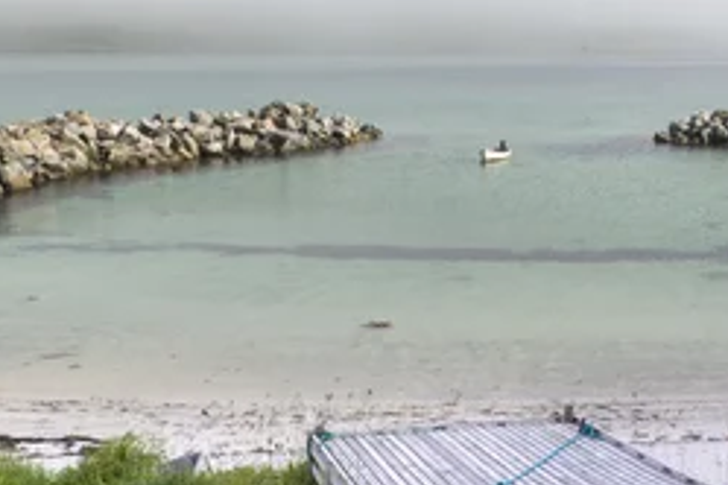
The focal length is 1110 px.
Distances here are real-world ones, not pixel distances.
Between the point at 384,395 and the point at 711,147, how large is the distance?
3668cm

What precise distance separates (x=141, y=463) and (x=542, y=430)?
3155mm

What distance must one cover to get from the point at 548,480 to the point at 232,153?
38.9m

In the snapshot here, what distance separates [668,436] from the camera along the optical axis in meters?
11.2

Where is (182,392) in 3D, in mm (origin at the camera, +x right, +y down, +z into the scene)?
(-2170, 1861, 14112)

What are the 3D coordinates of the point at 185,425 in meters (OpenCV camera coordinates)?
(-1.91, 2.02, 12.61)

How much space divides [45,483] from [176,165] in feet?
112

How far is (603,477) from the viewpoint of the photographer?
23.6 feet

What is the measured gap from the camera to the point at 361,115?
71.3 m

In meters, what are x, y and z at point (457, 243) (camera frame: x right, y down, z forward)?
(2.12, 0.04, 24.92)

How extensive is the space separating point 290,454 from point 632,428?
363cm

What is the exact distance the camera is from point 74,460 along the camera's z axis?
35.7 feet

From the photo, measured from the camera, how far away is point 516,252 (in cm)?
2344

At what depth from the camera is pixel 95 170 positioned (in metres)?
39.0

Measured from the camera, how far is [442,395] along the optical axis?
43.7 ft

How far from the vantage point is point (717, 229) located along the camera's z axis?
25601 mm

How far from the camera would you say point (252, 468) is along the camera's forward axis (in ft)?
30.9
